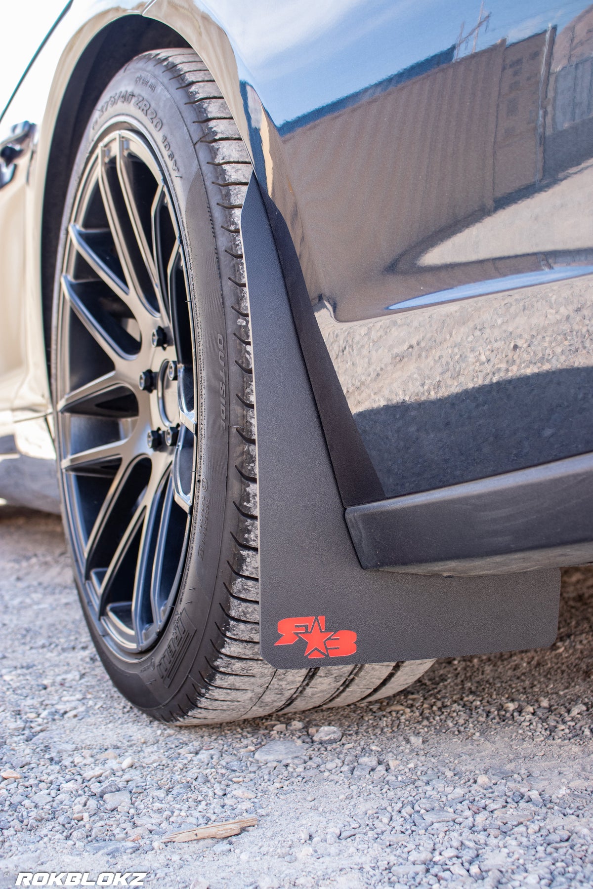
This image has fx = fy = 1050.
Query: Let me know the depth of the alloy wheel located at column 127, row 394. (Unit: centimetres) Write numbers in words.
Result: one hundred eighteen centimetres
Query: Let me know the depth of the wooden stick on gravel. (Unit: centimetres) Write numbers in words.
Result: eighty-one centimetres
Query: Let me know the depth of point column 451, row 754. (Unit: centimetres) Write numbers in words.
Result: eighty-nine centimetres
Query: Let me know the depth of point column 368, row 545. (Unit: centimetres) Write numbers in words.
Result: eighty centimetres
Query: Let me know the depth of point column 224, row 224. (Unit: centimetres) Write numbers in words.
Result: eighty-six centimetres
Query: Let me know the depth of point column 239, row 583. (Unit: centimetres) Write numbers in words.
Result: eighty-five centimetres
